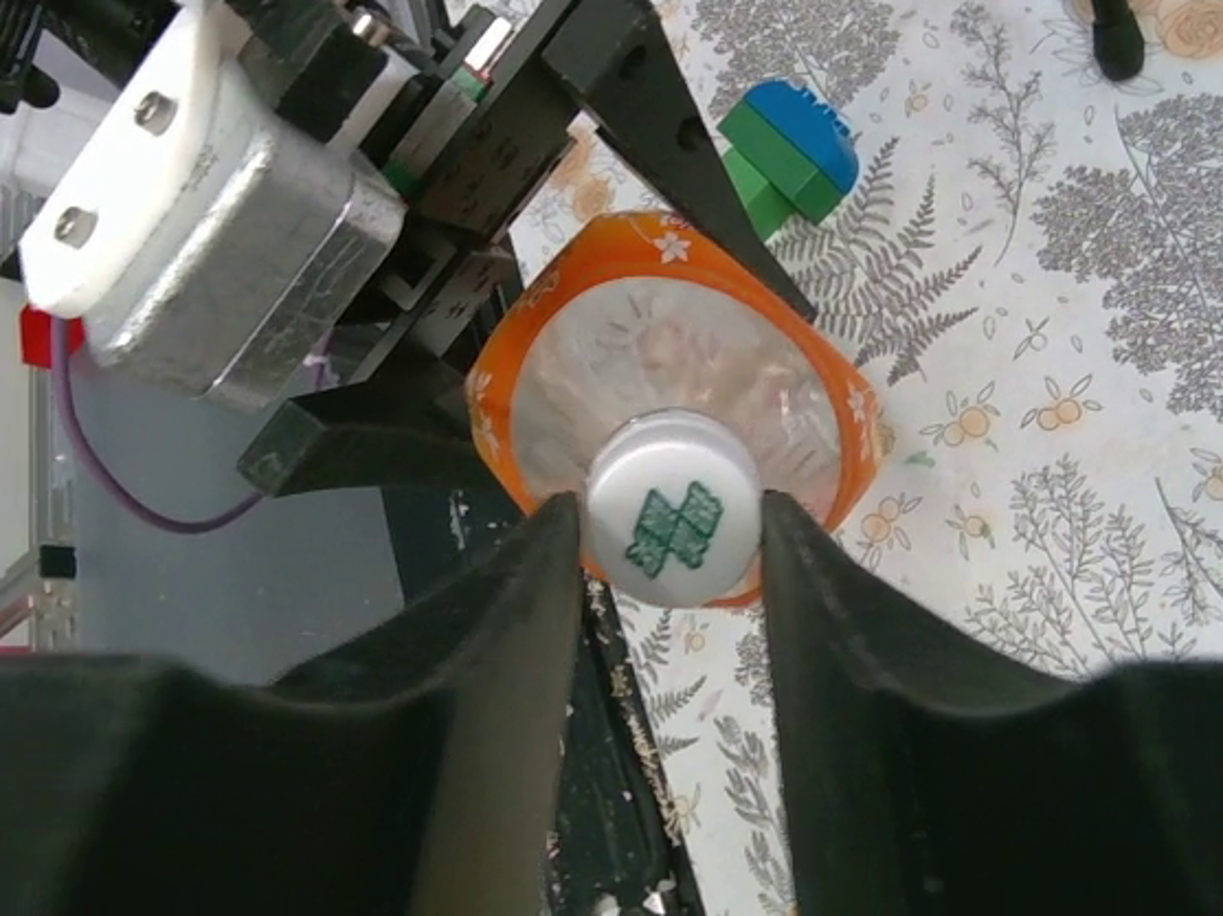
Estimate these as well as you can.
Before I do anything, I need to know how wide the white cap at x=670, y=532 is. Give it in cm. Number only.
3
